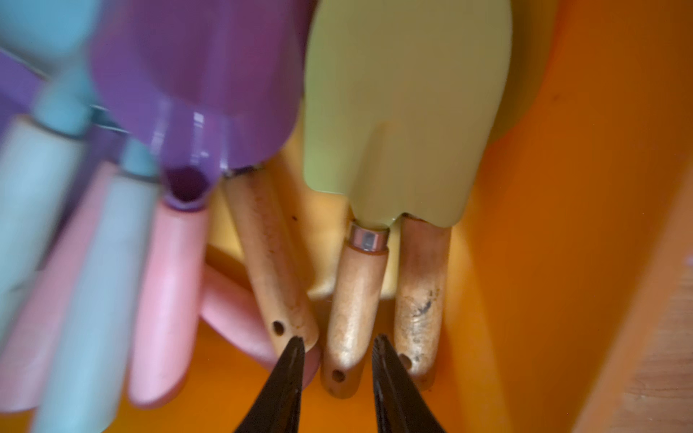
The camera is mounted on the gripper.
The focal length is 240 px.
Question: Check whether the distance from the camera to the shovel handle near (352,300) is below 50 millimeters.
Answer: no

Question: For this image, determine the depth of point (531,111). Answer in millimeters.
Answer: approximately 79 millimeters

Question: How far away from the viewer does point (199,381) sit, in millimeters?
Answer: approximately 137 millimeters

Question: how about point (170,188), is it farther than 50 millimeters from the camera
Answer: yes

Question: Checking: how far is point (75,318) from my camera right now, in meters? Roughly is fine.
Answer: approximately 0.10 meters

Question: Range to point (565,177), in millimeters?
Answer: approximately 66 millimeters

